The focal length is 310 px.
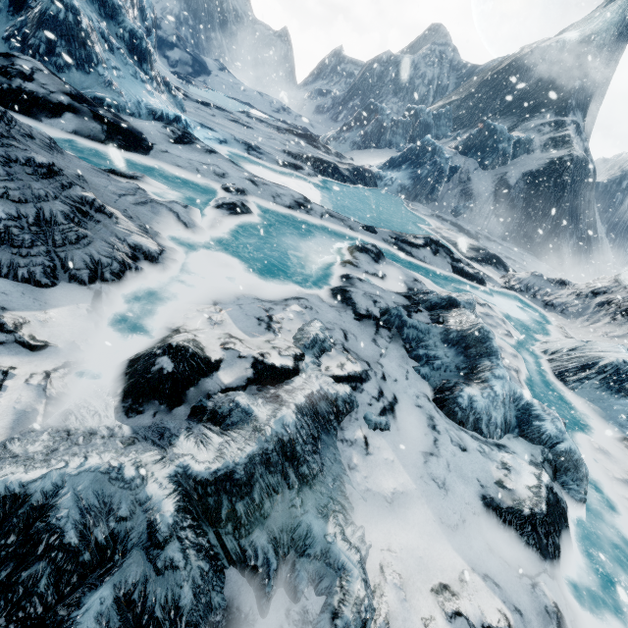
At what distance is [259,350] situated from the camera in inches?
182

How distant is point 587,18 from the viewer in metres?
47.5

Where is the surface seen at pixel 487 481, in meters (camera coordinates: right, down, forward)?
(2.54, 2.46, 4.61)

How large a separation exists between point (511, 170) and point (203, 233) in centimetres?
3956

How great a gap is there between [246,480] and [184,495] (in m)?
0.56

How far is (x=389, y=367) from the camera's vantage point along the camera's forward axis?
6027 mm

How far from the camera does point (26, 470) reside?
2387 millimetres

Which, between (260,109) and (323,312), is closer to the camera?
(323,312)

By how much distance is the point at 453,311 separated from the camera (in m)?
7.79

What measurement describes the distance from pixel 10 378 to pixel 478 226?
36590 mm

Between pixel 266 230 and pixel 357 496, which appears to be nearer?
pixel 357 496

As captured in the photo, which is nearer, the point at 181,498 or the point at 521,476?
the point at 181,498

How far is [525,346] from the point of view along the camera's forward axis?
1094 centimetres

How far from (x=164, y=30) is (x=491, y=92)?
176 feet

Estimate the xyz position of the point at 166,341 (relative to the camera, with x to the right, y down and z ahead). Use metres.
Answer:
(-2.03, 0.38, 4.31)

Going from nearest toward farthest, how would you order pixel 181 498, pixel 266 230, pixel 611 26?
pixel 181 498 → pixel 266 230 → pixel 611 26

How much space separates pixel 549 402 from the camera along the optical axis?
333 inches

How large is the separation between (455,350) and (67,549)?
262 inches

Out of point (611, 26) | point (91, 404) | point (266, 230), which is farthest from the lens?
point (611, 26)

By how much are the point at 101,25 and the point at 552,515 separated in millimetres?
23875

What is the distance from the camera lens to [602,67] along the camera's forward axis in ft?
148

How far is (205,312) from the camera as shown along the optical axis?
528cm

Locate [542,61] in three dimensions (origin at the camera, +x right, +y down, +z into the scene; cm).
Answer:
(3304, -3659, 4547)
